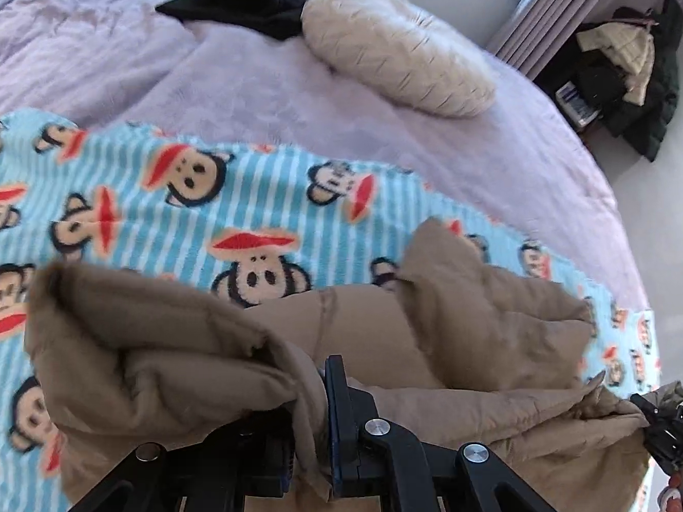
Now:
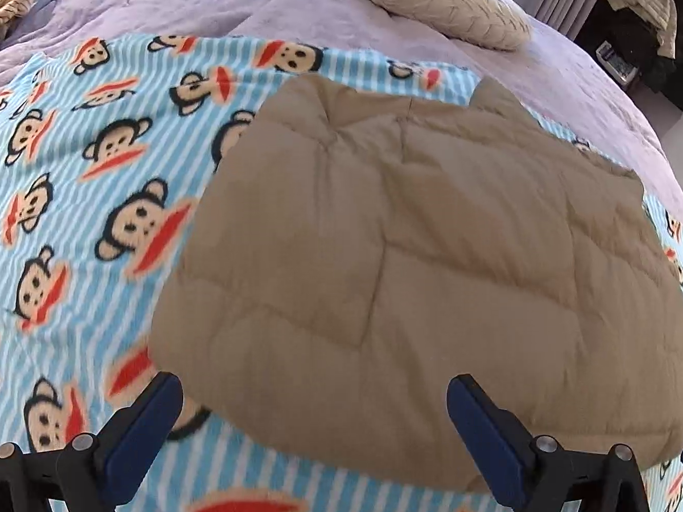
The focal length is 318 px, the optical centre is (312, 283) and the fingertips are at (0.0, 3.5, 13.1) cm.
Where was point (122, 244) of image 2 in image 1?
[30, 437]
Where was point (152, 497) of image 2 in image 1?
out of view
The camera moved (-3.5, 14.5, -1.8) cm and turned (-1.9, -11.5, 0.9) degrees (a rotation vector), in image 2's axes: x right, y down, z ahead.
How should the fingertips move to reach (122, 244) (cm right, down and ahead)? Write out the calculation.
In image 1: (30, 437)
Lens distortion: too large to triangulate
Depth by eye ~ 20.8 cm
Right of the camera ~ -14.4 cm
Down from the camera ~ -3.0 cm
Offset = (right, down, depth) - fingertips = (-14.4, -3.0, 20.8) - (0.0, 3.5, 13.1) = (-14.4, -6.5, 7.7) cm
Would the fingertips close on that exact spot? no
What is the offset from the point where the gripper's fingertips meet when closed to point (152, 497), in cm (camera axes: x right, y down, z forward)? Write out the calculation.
In image 1: out of view, so can't triangulate
Depth by eye ~ 14.9 cm
Right of the camera ~ -10.2 cm
Down from the camera ~ 13.6 cm
Offset = (right, down, depth) - fingertips = (-10.2, 13.6, 14.9) - (0.0, 3.5, 13.1) = (-10.2, 10.1, 1.8) cm
Would the fingertips close on that exact spot? no
